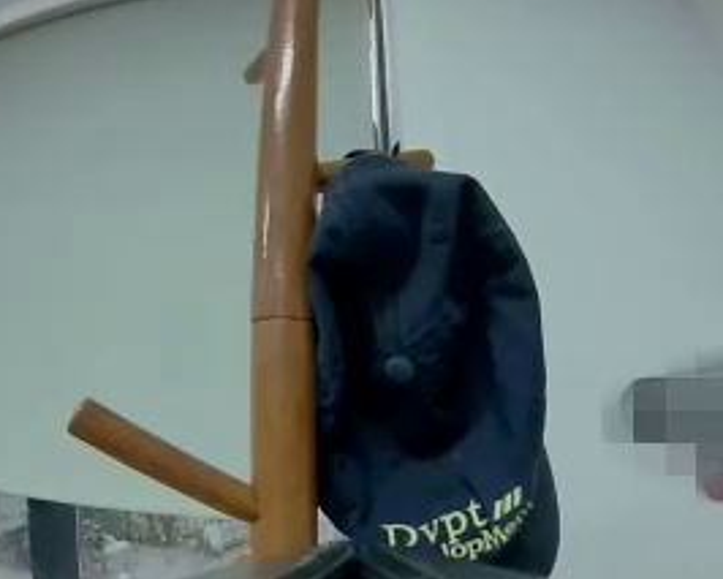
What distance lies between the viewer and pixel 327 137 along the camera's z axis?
3.550ft

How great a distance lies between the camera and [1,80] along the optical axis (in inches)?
44.75

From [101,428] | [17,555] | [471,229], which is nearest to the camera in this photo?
[101,428]

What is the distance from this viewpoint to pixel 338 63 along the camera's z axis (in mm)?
1151

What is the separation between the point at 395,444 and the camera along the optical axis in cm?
21.3

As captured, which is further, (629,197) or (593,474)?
(629,197)

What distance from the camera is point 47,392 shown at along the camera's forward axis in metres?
0.881

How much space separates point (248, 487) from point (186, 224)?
0.963 metres

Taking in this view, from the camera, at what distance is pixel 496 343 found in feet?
0.652

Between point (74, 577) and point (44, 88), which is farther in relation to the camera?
point (44, 88)

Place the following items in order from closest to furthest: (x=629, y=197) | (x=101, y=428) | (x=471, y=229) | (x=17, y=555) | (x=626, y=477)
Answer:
(x=101, y=428)
(x=471, y=229)
(x=626, y=477)
(x=629, y=197)
(x=17, y=555)

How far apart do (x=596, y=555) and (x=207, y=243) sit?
1101mm

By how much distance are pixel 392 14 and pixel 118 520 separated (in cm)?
153.0

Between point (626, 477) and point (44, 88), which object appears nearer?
point (626, 477)

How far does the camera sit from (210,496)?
6.31 inches

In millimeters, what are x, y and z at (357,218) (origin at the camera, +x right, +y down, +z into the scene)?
(-2, -33, 188)

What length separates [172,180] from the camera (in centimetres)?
103.8

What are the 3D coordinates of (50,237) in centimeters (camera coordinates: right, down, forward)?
(-87.2, -16.8, 98.7)

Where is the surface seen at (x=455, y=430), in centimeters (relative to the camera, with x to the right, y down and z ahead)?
(5.2, 7.6, 21.1)

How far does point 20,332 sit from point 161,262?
468 mm

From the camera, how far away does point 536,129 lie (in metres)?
0.857

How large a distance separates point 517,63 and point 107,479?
55.84 inches

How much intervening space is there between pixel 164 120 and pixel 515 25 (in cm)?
97.8
